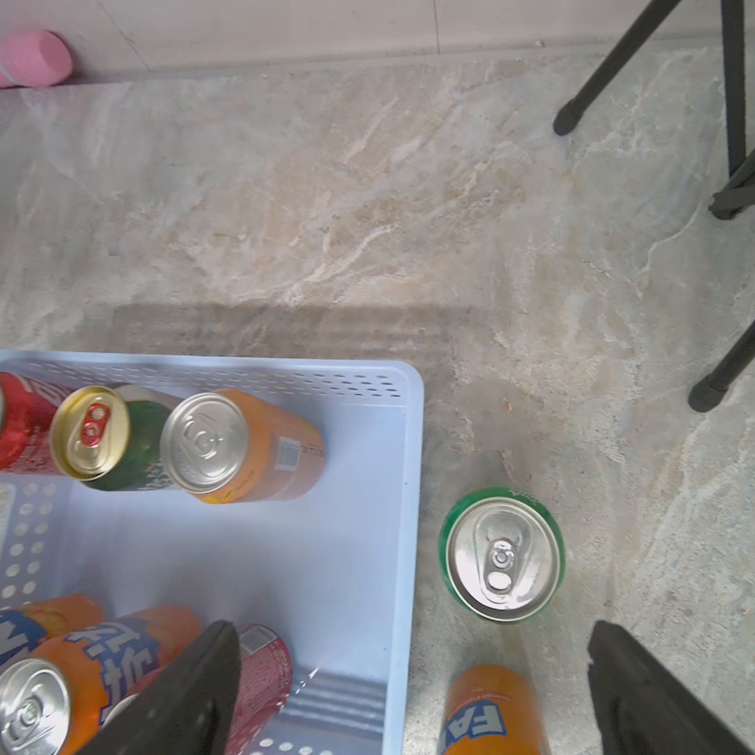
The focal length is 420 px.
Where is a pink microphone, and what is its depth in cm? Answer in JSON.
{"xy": [30, 58], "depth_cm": 44.3}
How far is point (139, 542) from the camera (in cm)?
36.5
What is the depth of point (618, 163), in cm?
35.3
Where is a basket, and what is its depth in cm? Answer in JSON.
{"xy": [307, 564], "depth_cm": 33.5}
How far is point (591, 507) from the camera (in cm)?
30.9
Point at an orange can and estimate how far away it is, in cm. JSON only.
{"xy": [491, 716], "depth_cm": 23.4}
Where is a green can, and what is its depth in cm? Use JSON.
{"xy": [500, 536], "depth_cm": 21.1}
